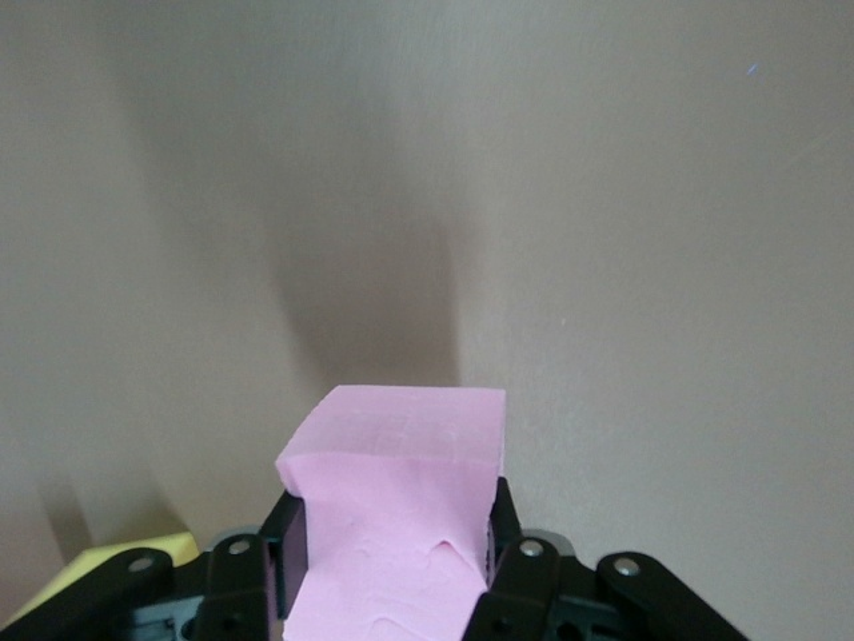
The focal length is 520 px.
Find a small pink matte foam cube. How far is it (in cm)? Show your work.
Position in the image: (392, 468)
Edge pixels: (307, 513), (489, 513)
Size in pixels = 489 - 307 = 182 px
Physical size: about 4.8 cm
Depth = focal length * physical size / size in pixels = 520 * 4.8 / 182 = 13.7 cm
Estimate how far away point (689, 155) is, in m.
0.228
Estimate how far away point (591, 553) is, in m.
0.268
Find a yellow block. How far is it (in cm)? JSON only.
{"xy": [182, 548], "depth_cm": 26.0}
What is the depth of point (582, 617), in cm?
10.4
